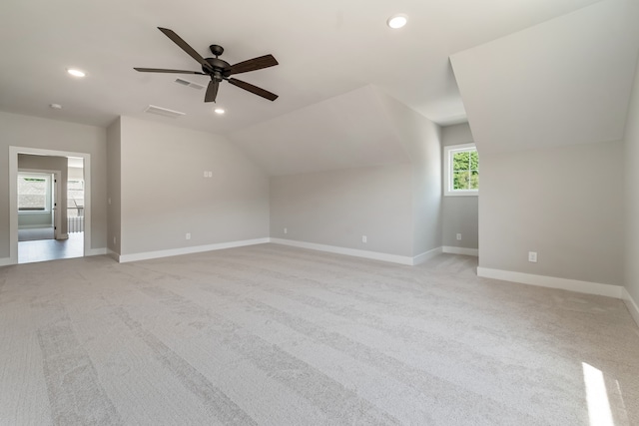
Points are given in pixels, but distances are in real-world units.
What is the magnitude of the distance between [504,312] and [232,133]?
5797 millimetres

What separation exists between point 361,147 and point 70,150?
5.58m

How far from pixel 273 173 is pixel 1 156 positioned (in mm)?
4883

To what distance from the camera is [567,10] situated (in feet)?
7.16

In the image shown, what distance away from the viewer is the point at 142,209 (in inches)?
199

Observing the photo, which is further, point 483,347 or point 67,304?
point 67,304

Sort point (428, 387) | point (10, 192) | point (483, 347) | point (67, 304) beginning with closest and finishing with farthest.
1. point (428, 387)
2. point (483, 347)
3. point (67, 304)
4. point (10, 192)

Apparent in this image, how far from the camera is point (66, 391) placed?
1.54 m

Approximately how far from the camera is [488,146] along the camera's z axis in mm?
3744

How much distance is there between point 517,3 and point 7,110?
283 inches

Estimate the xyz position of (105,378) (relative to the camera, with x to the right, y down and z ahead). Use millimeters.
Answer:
(-1331, 1030, 1649)

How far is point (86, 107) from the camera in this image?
4.30 metres

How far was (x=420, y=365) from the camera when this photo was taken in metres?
1.79

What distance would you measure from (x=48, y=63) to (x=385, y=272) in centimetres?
495

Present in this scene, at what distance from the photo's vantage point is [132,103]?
4164 mm

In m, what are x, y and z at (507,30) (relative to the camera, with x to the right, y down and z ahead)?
(1.73, -1.68, 2.45)

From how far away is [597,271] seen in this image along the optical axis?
3.13 metres

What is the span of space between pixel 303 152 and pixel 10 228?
5.42 m

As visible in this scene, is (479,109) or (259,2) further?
(479,109)

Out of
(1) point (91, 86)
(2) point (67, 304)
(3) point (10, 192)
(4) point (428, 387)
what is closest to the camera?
(4) point (428, 387)

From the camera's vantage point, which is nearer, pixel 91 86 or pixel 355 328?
pixel 355 328

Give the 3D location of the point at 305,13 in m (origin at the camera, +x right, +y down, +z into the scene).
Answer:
(-0.12, -1.66, 2.21)

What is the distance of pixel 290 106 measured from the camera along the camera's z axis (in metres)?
4.36
